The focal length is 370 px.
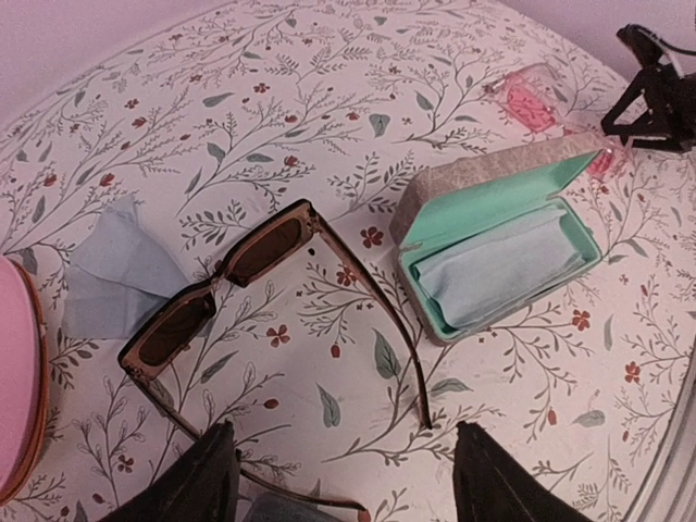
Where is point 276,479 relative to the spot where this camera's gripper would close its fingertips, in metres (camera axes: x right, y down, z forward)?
(-0.038, 0.072, 0.084)

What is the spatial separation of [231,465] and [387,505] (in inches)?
4.99

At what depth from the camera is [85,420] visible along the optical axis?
0.594 ft

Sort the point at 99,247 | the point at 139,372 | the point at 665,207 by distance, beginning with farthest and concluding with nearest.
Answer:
the point at 665,207, the point at 99,247, the point at 139,372

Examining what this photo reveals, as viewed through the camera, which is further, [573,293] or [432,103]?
[432,103]

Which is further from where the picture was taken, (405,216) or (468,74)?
(468,74)

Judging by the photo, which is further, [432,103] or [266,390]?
[432,103]

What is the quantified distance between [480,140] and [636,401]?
25.9 cm

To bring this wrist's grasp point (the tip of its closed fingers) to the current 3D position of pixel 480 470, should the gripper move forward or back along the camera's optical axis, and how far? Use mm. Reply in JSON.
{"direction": "back", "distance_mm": 19}

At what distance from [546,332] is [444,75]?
288mm

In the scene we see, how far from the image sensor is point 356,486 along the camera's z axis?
0.18 m

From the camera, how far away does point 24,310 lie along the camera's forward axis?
177 mm

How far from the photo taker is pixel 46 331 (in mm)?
206

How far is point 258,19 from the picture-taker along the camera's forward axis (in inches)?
16.43

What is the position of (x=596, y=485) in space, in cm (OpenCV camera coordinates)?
(16.7, 15.2, 17.4)

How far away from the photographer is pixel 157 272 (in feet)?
0.72

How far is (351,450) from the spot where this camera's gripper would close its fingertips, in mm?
111

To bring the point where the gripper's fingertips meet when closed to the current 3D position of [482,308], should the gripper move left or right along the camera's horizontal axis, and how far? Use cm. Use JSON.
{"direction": "right", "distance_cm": 8.8}

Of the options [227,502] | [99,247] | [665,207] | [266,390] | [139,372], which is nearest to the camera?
[227,502]

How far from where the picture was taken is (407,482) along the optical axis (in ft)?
0.59

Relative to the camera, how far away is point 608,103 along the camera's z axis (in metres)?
0.38

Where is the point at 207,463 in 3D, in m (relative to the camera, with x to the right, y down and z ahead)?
(-0.032, 0.049, 0.074)

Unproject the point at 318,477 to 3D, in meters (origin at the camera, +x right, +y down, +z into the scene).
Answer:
(-0.015, 0.123, 0.180)

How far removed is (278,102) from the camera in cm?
32.5

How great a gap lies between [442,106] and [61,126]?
410 mm

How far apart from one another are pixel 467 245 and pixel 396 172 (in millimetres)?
86

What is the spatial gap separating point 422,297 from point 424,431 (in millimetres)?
83
